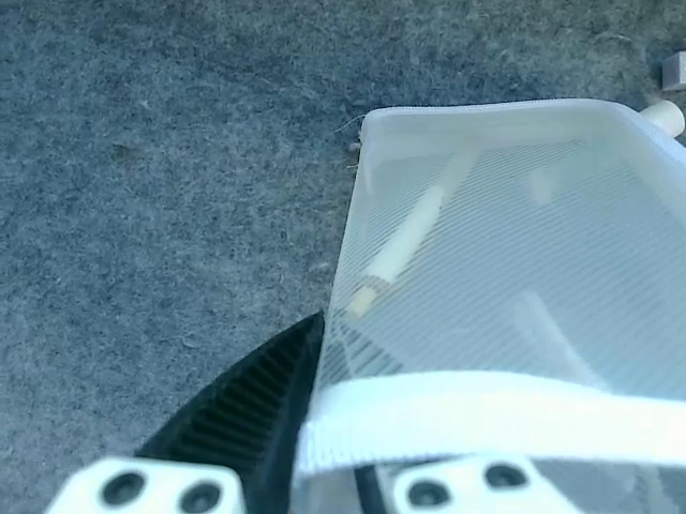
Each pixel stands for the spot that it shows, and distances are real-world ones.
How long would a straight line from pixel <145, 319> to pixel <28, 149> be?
It comes to 11.3 cm.
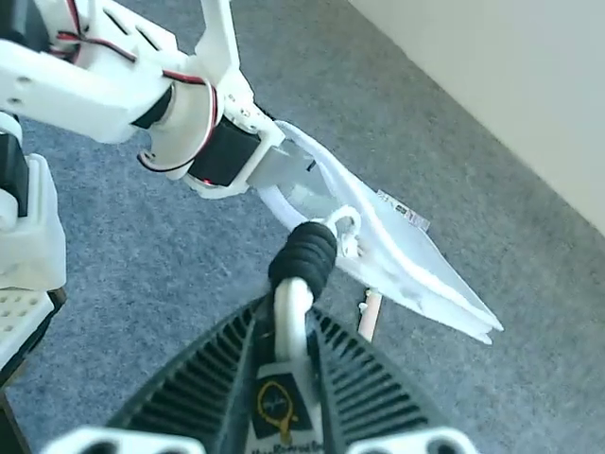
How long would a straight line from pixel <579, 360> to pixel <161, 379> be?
It comes to 41.8 cm.
